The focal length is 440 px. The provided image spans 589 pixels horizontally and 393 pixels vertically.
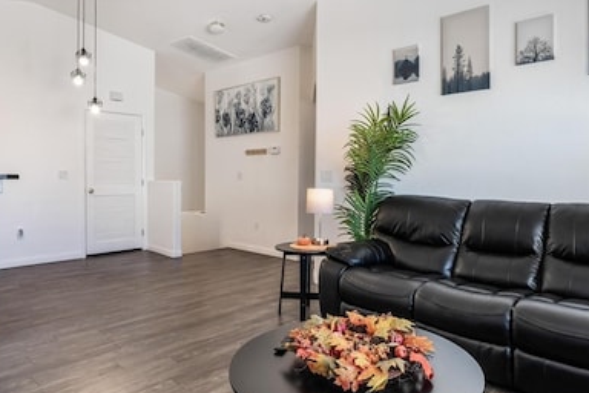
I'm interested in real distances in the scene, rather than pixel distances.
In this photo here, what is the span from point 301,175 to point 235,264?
4.76 ft

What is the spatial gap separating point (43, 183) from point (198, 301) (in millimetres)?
3063

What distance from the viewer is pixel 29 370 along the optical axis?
8.81ft

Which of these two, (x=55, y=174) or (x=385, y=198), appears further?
(x=55, y=174)

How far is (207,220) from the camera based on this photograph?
267 inches

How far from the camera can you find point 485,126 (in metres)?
3.46

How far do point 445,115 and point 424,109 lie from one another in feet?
0.69

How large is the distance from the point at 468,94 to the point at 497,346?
6.68 feet

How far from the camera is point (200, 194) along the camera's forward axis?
8.86 meters

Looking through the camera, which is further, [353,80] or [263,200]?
[263,200]

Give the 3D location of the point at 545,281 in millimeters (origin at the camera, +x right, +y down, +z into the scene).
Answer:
(1567, 526, 2723)

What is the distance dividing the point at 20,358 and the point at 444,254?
289 cm

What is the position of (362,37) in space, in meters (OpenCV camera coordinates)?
(0.67, -1.56, 4.22)

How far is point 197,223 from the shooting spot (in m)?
6.61

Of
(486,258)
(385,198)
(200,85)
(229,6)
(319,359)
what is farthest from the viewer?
(200,85)

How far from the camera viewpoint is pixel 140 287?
14.9ft

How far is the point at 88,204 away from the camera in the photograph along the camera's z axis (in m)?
6.07

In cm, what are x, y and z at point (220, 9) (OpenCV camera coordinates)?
(-86, -218, 504)

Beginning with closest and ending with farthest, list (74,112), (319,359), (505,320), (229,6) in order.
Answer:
(319,359), (505,320), (229,6), (74,112)

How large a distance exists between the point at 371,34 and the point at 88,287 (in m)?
3.78

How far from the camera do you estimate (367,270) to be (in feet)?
10.2

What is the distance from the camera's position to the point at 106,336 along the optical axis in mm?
3211

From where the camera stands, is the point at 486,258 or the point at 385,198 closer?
the point at 486,258
